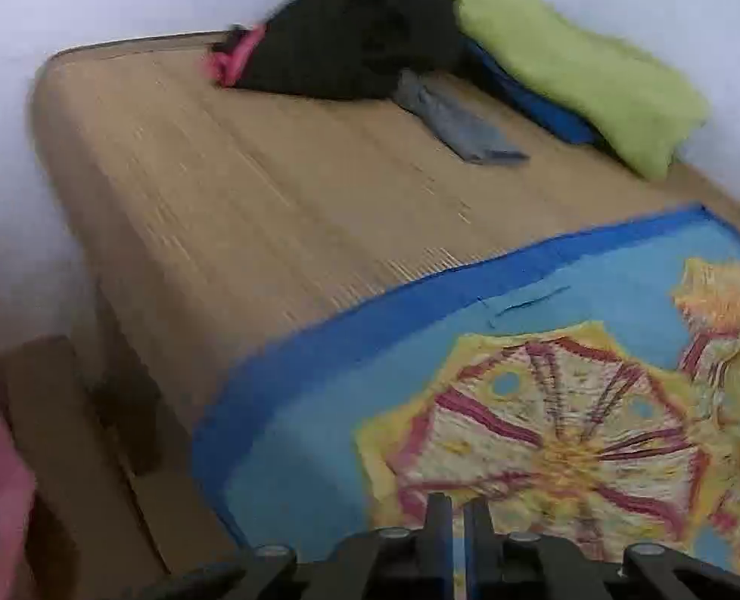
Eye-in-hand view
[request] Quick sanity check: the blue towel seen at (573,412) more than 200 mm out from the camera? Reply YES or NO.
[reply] YES
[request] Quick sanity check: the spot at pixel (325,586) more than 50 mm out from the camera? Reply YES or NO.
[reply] YES
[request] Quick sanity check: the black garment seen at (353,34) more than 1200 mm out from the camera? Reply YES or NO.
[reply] NO
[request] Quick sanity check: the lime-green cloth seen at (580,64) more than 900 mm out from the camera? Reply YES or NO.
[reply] NO
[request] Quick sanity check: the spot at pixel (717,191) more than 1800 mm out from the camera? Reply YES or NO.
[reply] NO
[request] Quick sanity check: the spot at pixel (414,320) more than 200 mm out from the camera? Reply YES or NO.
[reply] YES
